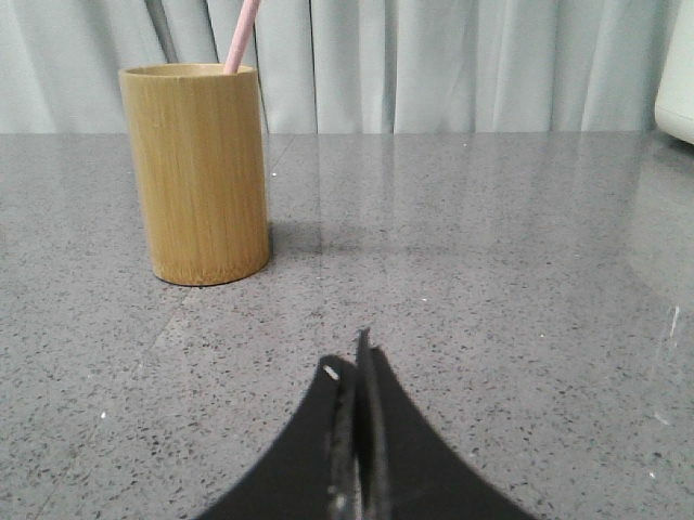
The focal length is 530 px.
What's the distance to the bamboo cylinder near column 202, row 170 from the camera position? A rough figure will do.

32 centimetres

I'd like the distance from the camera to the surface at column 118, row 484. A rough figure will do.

20 centimetres

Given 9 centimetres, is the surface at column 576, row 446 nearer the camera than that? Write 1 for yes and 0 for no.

0

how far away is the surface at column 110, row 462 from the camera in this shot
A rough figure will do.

21 centimetres

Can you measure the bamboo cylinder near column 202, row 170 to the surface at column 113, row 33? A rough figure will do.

52 centimetres

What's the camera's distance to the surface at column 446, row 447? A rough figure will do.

8 centimetres

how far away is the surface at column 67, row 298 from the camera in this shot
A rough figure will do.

34 centimetres

